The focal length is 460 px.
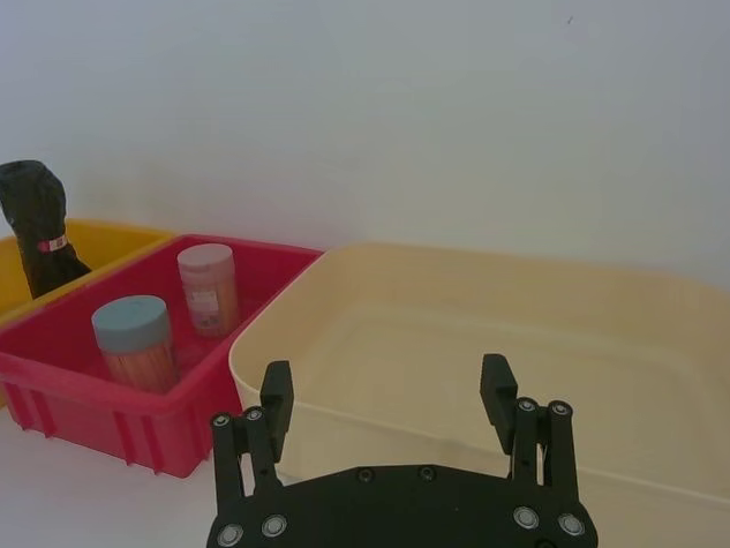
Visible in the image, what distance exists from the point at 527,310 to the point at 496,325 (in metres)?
0.034

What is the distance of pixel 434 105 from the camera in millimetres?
395

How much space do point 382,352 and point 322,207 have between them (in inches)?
6.51

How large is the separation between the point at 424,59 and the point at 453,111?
4.9 cm

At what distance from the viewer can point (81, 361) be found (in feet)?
1.294

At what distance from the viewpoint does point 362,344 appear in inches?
17.28

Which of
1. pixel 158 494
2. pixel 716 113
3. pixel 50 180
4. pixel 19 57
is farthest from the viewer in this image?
pixel 19 57

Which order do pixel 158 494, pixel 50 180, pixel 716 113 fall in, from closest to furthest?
pixel 158 494 → pixel 716 113 → pixel 50 180

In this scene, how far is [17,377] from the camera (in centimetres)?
29.1

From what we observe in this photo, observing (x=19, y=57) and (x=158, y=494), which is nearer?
(x=158, y=494)

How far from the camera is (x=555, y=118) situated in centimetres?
36.6

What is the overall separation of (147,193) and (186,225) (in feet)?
0.198

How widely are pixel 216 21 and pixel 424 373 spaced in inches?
14.97

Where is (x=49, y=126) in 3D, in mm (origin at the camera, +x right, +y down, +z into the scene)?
(-376, -176, 537)

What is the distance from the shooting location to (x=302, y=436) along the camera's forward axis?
0.247 m

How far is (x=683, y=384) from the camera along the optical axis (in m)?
0.368

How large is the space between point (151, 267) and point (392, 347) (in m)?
0.259

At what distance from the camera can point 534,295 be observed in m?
0.435

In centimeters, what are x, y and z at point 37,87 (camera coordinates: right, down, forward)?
(-37.5, -21.4, 51.7)

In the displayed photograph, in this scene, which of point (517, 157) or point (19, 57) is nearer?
point (517, 157)

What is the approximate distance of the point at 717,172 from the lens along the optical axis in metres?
0.343

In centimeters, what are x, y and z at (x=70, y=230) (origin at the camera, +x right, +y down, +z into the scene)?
(-36.1, -5.4, 55.4)

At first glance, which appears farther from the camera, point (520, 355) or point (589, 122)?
point (520, 355)
